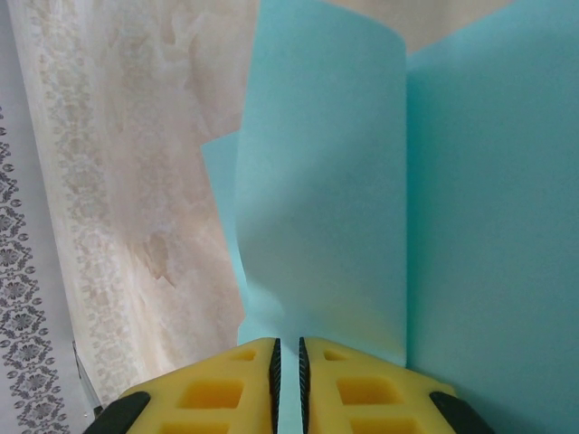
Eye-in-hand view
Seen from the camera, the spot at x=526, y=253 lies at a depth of 2 inches.
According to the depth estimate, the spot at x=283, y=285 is 4 inches from the camera.
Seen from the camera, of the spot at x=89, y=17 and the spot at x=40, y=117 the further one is the spot at x=40, y=117.
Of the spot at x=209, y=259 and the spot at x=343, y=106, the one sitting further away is the spot at x=209, y=259.
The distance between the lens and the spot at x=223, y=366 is 3 inches.
